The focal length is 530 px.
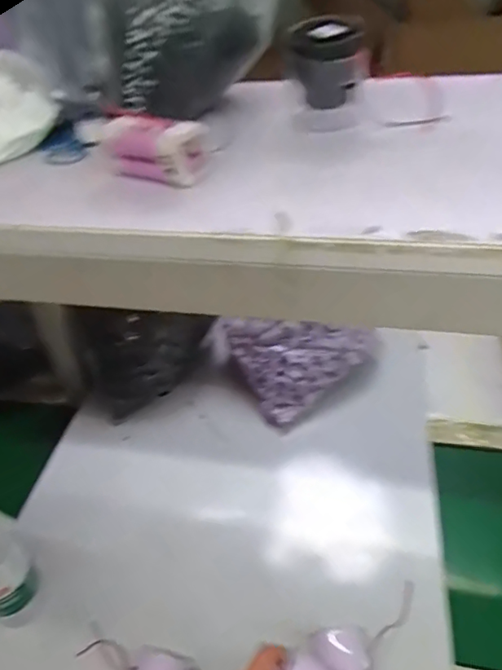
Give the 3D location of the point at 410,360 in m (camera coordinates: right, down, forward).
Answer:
(0.274, 0.044, 0.909)

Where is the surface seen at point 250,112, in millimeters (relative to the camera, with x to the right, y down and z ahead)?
(0, -181, 428)

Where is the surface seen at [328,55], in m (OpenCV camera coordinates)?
(0.056, -0.204, 0.385)

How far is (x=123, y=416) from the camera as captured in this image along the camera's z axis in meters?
0.855

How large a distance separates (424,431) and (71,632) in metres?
0.535

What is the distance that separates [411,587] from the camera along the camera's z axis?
2.006 feet

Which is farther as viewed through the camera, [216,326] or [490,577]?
[216,326]

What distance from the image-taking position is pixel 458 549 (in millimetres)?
683

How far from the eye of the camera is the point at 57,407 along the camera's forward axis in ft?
2.965

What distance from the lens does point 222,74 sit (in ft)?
1.505

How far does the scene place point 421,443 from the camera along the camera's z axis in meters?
0.771

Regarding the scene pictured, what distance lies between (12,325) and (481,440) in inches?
29.64

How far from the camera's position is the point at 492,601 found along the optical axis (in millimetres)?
649

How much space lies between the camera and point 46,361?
2.882 feet

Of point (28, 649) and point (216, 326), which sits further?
point (216, 326)

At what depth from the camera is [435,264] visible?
28.1 cm

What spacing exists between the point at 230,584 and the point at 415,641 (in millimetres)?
216

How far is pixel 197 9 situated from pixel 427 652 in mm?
653

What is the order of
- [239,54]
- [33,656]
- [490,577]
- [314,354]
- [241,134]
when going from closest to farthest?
[241,134] < [239,54] < [33,656] < [490,577] < [314,354]

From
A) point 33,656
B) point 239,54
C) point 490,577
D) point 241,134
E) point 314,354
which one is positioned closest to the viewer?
point 241,134

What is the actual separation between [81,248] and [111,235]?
2.5 centimetres

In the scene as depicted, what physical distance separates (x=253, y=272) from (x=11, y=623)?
552 millimetres
